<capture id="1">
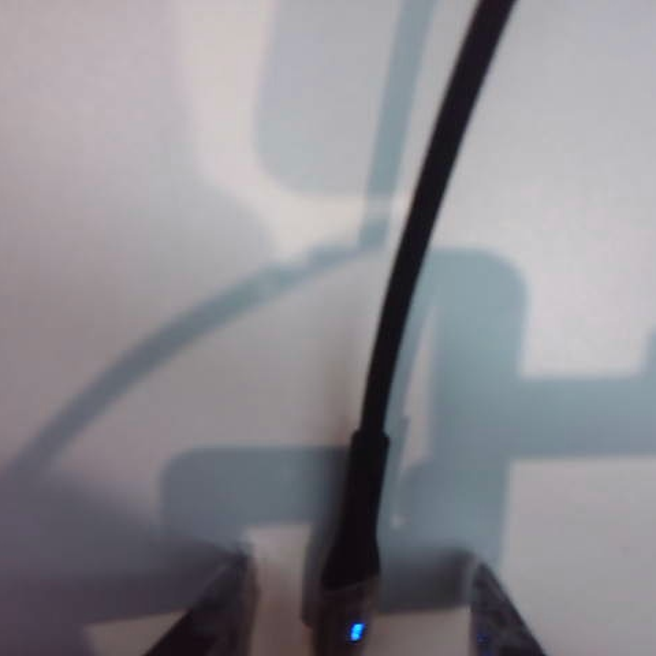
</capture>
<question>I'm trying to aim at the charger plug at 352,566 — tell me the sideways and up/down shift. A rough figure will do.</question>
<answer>1 mm left, then 3 mm up</answer>
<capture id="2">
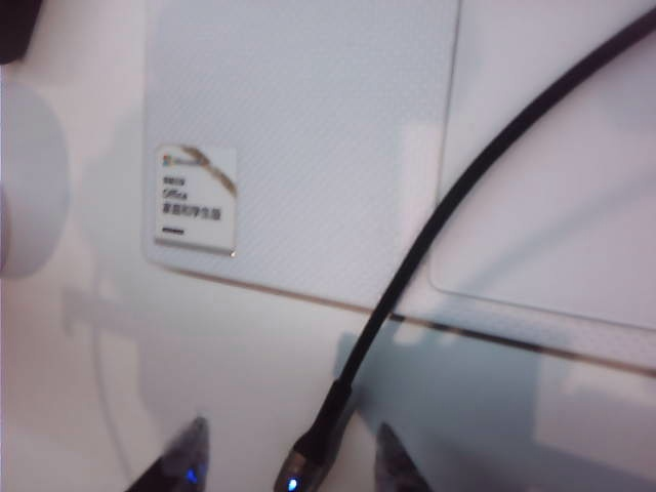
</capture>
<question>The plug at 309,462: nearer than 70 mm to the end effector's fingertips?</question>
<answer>Yes</answer>
